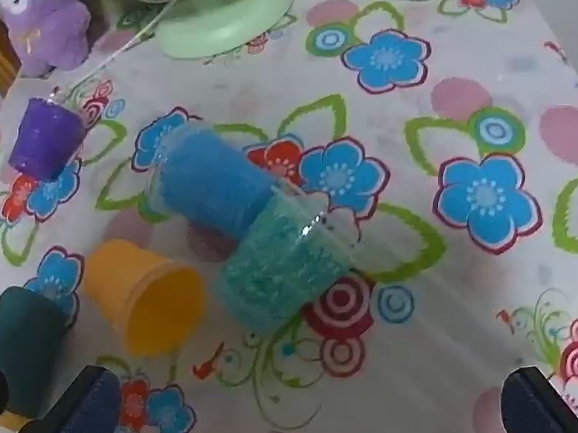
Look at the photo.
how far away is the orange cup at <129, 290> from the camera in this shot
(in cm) It's about 26.0 cm away.
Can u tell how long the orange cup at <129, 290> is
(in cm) Estimated 8.9 cm.
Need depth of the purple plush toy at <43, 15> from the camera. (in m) Looks like 0.461 m.
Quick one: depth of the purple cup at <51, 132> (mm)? 405 mm, roughly.
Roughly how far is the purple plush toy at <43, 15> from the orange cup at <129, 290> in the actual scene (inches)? 17.4 in
